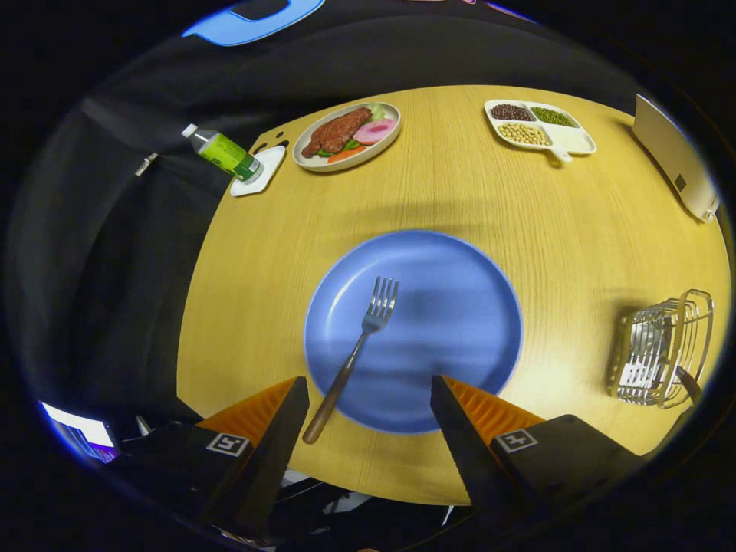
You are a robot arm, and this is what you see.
- Compute the depth difference, pixel 357,236 minus pixel 504,257.
- 7.8 centimetres
- Compute the depth difference, pixel 360,163 minus pixel 487,284.
- 14.0 centimetres
- For this image, determine the depth of pixel 543,423.
- 6.3 centimetres
- Less than 70 centimetres between the lens and pixel 371,232?
- Yes
- Estimate how far from the lens pixel 452,178 is.
- 27.3 centimetres
